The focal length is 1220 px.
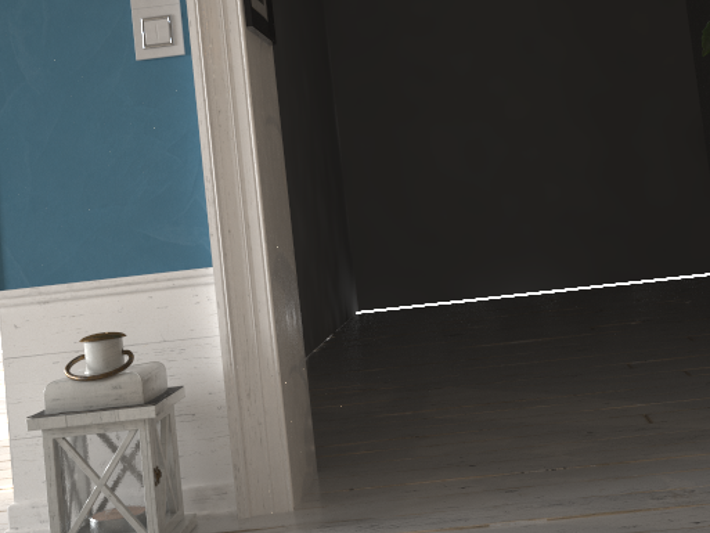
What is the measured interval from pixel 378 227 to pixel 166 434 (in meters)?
6.19

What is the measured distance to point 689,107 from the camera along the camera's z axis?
28.7 ft

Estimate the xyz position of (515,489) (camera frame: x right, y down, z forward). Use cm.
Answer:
(38, 52, 297)

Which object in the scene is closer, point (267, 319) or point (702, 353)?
point (267, 319)

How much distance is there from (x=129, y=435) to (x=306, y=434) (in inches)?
26.7

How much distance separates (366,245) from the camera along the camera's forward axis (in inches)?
356

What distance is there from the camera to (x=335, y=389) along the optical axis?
199 inches

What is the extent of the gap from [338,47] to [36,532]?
634 cm

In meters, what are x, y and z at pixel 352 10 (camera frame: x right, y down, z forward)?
(-0.02, -1.90, 8.97)

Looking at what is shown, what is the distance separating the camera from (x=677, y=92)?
8.76 meters

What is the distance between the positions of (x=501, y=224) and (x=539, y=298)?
0.80 m

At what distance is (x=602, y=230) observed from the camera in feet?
29.1

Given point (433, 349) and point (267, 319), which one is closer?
point (267, 319)

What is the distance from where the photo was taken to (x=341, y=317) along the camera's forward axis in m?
7.99

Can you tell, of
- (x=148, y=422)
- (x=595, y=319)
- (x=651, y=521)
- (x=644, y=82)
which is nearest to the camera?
(x=651, y=521)

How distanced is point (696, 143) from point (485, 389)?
4.81 meters

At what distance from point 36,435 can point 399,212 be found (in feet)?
19.9

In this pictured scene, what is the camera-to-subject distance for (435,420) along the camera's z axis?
406 cm

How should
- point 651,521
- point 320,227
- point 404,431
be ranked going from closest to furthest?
point 651,521 → point 404,431 → point 320,227

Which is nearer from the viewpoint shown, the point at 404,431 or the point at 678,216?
the point at 404,431

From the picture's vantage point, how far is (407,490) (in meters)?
3.11

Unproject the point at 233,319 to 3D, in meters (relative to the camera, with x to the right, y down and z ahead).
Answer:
(-0.29, 0.12, 3.01)

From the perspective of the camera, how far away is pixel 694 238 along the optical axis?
8800mm
